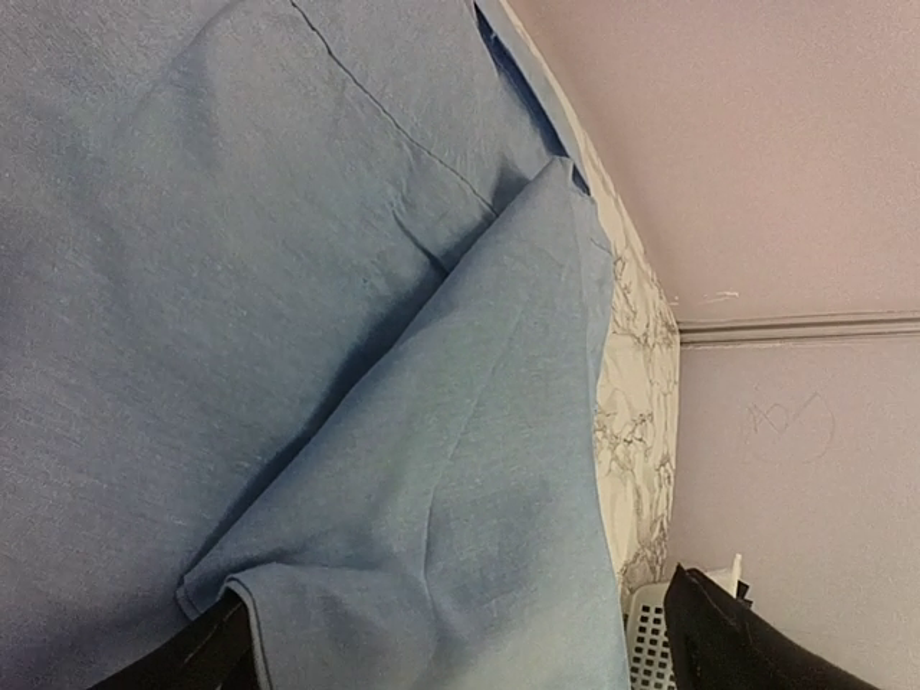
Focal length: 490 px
**Question:** Please tell me the depth of the blue cloth at (247, 183) as seen from the camera. Roughly is fine.
**Answer:** 4 inches

**Question:** From where this photo was taken, how far away is the white basket at (647, 633)? Roughly is fine.
**Answer:** 15 inches

**Question:** Shift needed to aim at the white basket at (647, 633), excluding any forward motion? Roughly is fine.
**Answer:** 7 inches to the right / 12 inches down

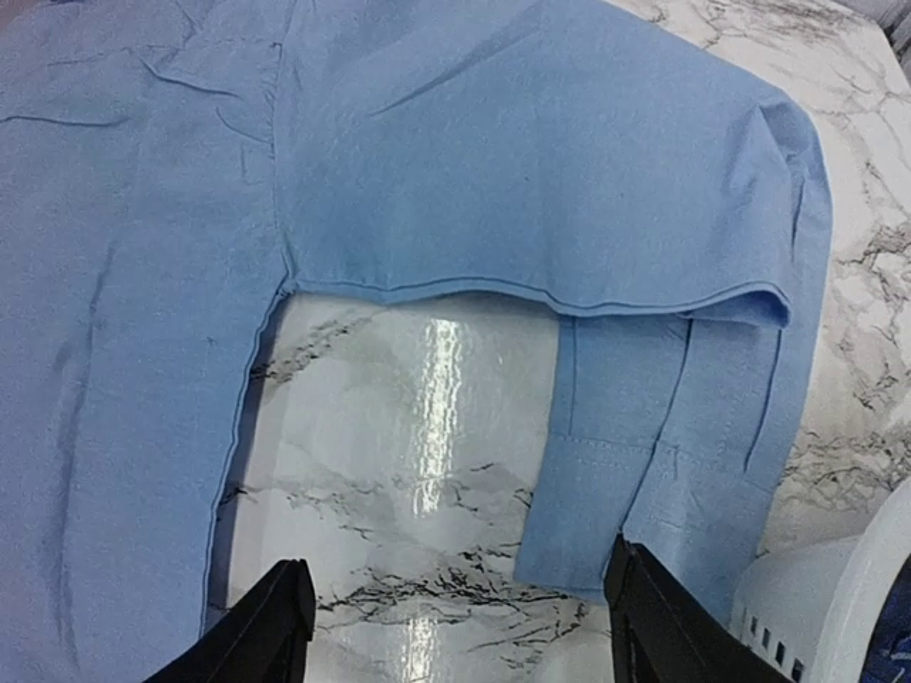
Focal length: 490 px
**Question:** Please tell me the depth of the blue cloth at (217, 157) as seen from the camera. Roughly is fine.
**Answer:** 8 inches

**Question:** From where this photo was taken, how far away is the white basket at (807, 604)? Roughly is fine.
**Answer:** 4 inches

**Question:** Shift needed to aim at the blue cloth at (217, 157), excluding any forward motion? Roughly is fine.
**Answer:** 4 inches to the left / 3 inches up

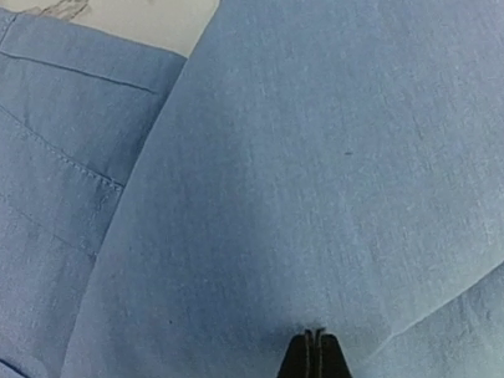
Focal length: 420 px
**Question:** Please tell me the depth of the blue cloth at (421, 146) as seen from the camera. Roughly is fine.
**Answer:** 4 inches

